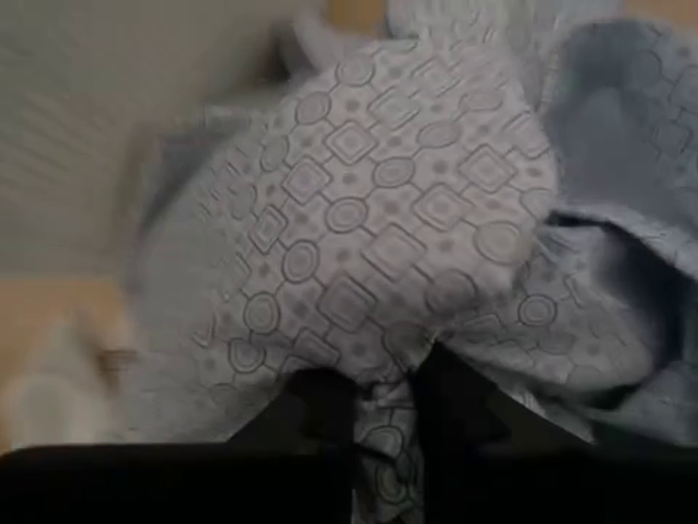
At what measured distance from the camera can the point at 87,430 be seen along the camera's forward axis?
211 mm

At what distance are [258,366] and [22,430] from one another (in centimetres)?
19.2

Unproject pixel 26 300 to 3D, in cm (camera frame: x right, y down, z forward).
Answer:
(-15.9, 1.9, 22.5)

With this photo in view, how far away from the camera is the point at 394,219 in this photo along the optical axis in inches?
3.32

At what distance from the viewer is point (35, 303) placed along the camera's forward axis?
225 millimetres

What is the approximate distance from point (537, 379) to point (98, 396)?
197 mm

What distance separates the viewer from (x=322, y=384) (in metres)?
0.074

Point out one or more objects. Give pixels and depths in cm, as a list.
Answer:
- light-blue shirt (442, 191): 8.6 cm

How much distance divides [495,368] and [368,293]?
3.8 centimetres

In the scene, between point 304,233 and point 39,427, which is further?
point 39,427

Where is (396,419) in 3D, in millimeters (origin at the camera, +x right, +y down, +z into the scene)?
(8, 28, 85)

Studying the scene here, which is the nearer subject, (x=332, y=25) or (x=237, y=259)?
(x=237, y=259)

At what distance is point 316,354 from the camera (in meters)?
0.084

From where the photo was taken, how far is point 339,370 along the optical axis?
80 millimetres

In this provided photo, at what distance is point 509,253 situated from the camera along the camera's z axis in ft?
0.272

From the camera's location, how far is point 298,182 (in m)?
0.090
